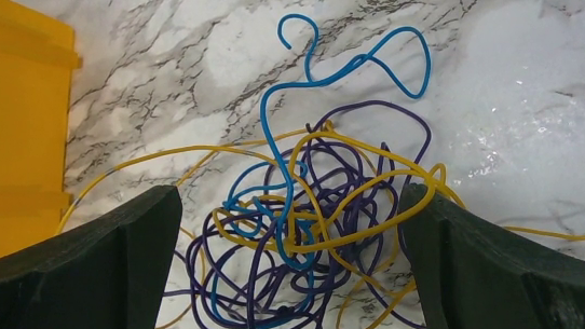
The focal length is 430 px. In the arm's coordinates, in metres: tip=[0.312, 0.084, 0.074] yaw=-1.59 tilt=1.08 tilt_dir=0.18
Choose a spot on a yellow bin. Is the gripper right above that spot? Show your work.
Yellow bin: at (18, 59)
Going straight down, the gripper lands at: (330, 200)
Offset right in the image ≈ -0.172 m
Offset up in the image ≈ 0.082 m
Image right, in the arm's axes = (cos(yaw), sin(yaw)) = (cos(-1.59), sin(-1.59)) = (-0.019, -1.000)
Image up, in the arm's axes = (-sin(yaw), cos(yaw)) = (1.000, -0.019)
Move = offset right × image right + offset up × image up = -0.172 × (-0.019, -1.000) + 0.082 × (1.000, -0.019) = (0.085, 0.170) m
Target = tip + move = (0.312, 0.084) + (0.085, 0.170) = (0.397, 0.254) m
Distance to move = √(0.085² + 0.170²) = 0.190 m
Lined up (within 0.02 m)? 0.190 ≥ 0.02, so no
